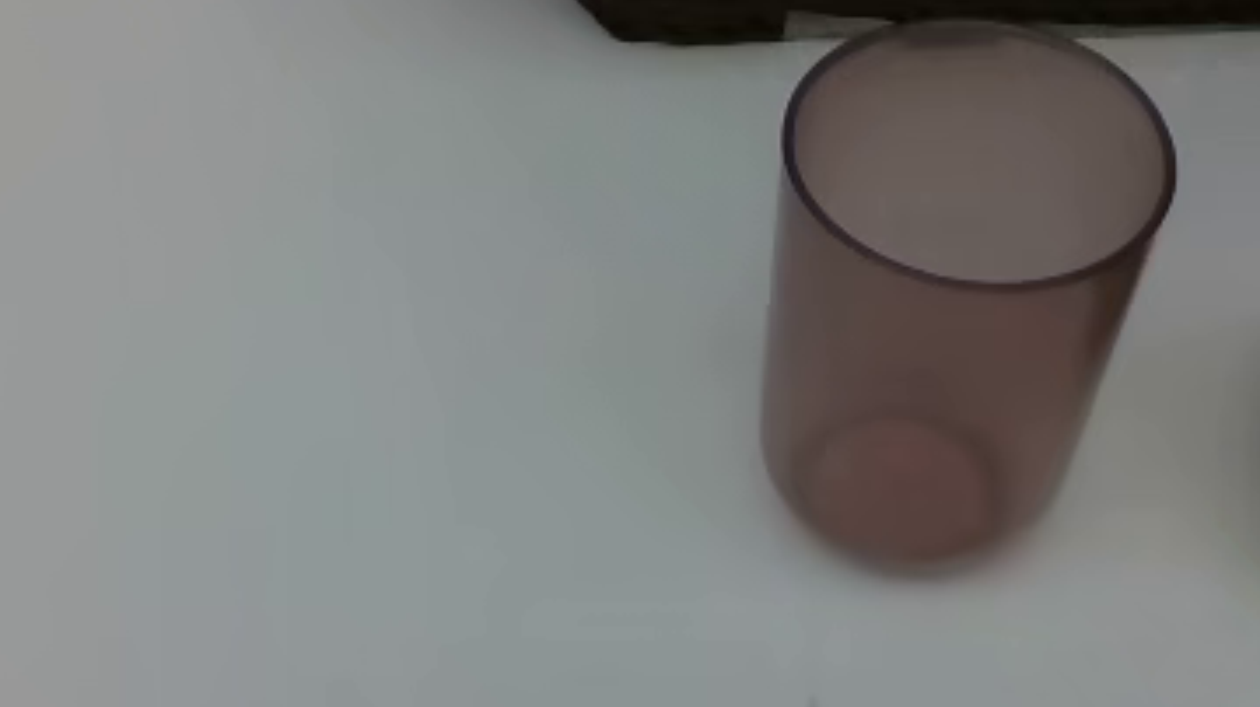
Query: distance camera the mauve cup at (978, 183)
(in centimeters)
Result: Roughly 39.4 centimeters
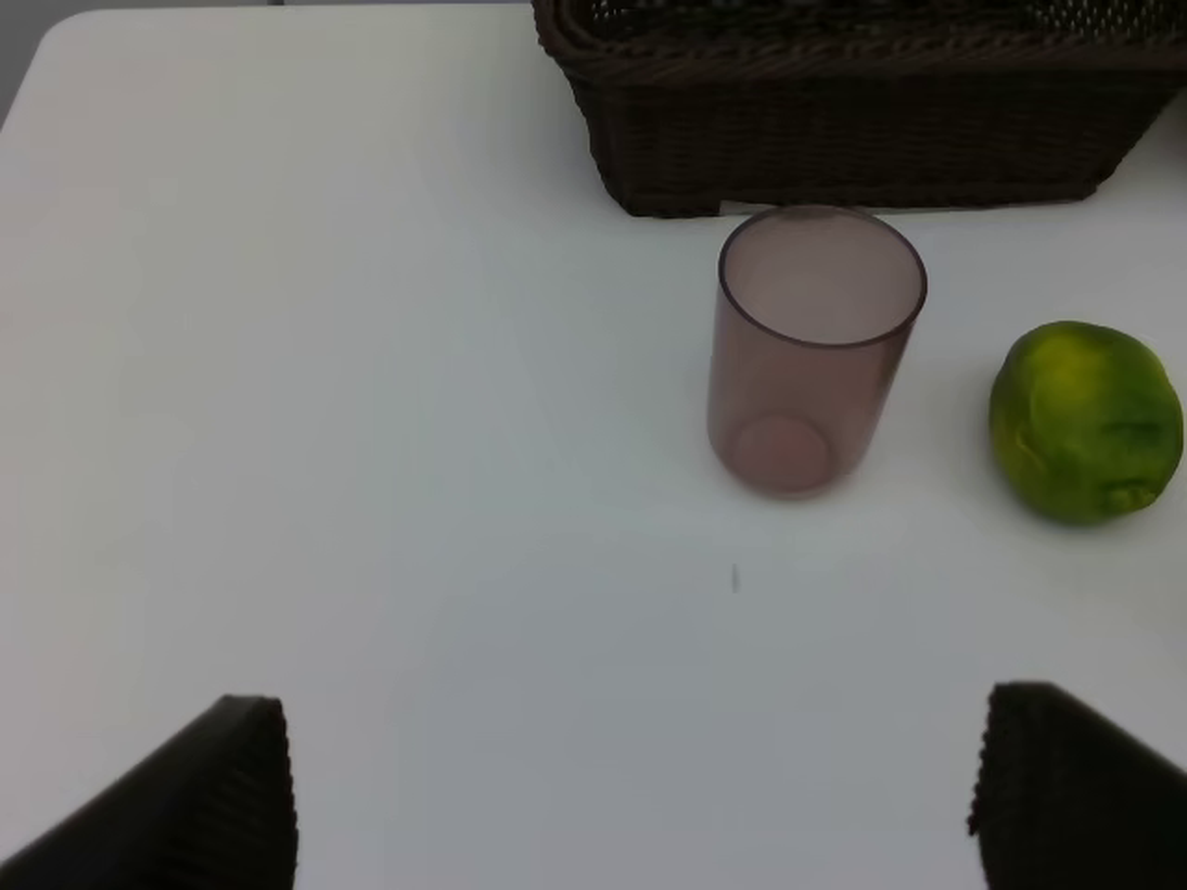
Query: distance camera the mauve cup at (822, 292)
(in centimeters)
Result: Roughly 39.4 centimeters
